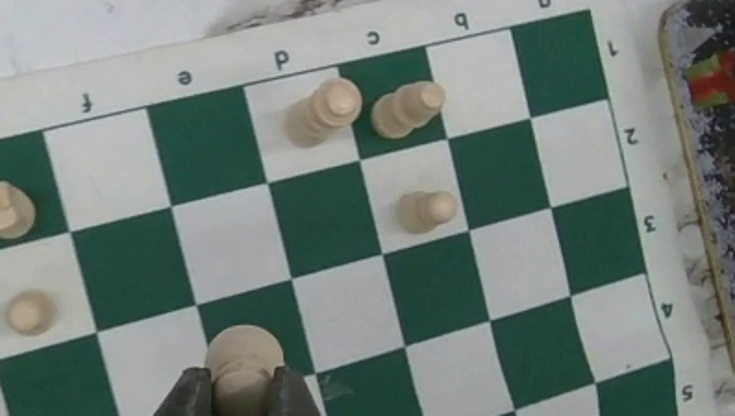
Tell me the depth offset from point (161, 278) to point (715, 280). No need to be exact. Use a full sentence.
Compared with point (161, 278), point (715, 280) is farther from the lens by 0.07 metres.
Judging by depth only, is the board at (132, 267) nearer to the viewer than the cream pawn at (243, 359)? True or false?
false
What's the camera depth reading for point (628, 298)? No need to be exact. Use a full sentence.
Relative to the camera, point (628, 298) sits at a depth of 0.34 metres.
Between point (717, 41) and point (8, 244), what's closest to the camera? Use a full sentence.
Of the two, point (717, 41) and point (8, 244), the one nearest the camera is point (8, 244).
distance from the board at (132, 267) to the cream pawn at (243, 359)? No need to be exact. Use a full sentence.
The distance from the board at (132, 267) to the cream pawn at (243, 359) is 0.14 metres.
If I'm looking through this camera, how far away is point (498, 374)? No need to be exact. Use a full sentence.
Point (498, 374) is at a depth of 0.32 metres.
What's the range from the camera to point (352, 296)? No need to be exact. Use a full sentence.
From the viewpoint of this photo, point (352, 296) is 0.31 metres away.
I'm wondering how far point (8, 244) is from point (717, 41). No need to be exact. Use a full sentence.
The distance separating point (717, 41) and point (8, 244) is roughly 0.28 metres.
